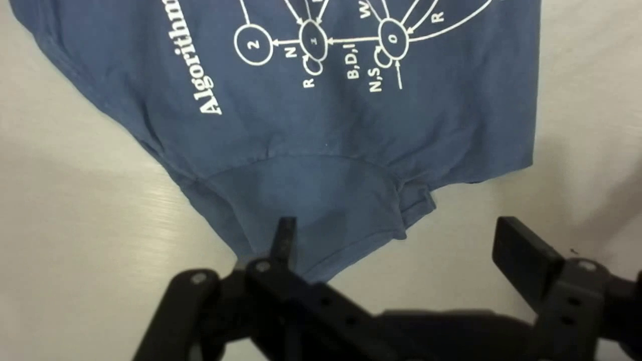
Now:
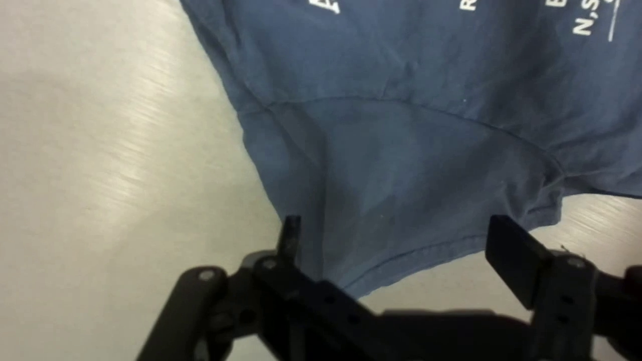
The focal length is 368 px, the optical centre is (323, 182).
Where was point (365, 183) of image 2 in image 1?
[279, 214]
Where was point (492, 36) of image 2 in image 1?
[330, 101]
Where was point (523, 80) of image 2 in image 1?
[356, 125]
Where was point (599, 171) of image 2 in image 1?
[422, 174]
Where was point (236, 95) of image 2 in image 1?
[177, 176]
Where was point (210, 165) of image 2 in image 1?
[176, 224]
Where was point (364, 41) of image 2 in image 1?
[246, 125]
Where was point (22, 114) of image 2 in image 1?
[49, 218]
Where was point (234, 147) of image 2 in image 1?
[188, 208]
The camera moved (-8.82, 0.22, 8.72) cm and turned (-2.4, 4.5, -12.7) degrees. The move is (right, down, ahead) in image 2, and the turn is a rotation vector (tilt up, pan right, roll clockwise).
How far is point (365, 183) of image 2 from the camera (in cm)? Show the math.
Match in image 1: (279, 214)
Lens distortion: small
Corrected for the turn = (279, 214) rotated by (2.4, -4.5, 12.7) degrees = (245, 185)
Parallax in x = 245 - 365 = -120 px
Pixels from centre = 245 - 323 = -78 px
Depth = (focal length * move right - pixels from centre * move ahead) / parallax = (368 * (-8.82) - (-78) * 8.72) / (-120) = (-3245.76 - (-680.16)) / (-120) = -2565.6 / (-120) = 21.4 cm
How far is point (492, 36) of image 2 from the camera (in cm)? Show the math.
Match in image 1: (330, 101)
Lens distortion: small
Corrected for the turn = (330, 101) rotated by (2.4, -4.5, 12.7) degrees = (321, 85)
Parallax in x = 321 - 492 = -171 px
Pixels from centre = 321 - 323 = -2 px
Depth = (focal length * move right - pixels from centre * move ahead) / parallax = (368 * (-8.82) - (-2) * 8.72) / (-171) = (-3245.76 - (-17.44)) / (-171) = -3228.32 / (-171) = 18.9 cm
